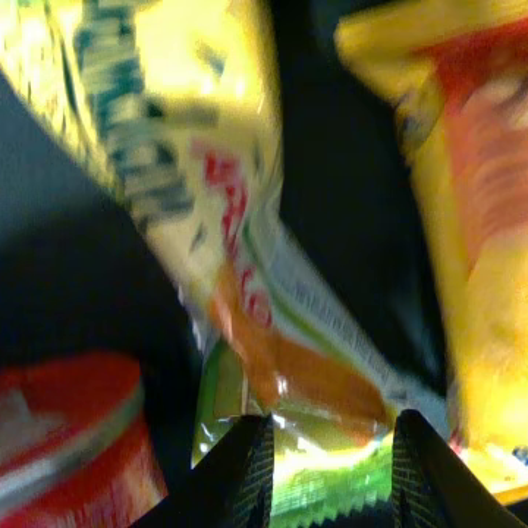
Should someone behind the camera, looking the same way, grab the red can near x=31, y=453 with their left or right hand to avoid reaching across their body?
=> left
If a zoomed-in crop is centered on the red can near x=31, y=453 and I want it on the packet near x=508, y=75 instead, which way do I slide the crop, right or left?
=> right
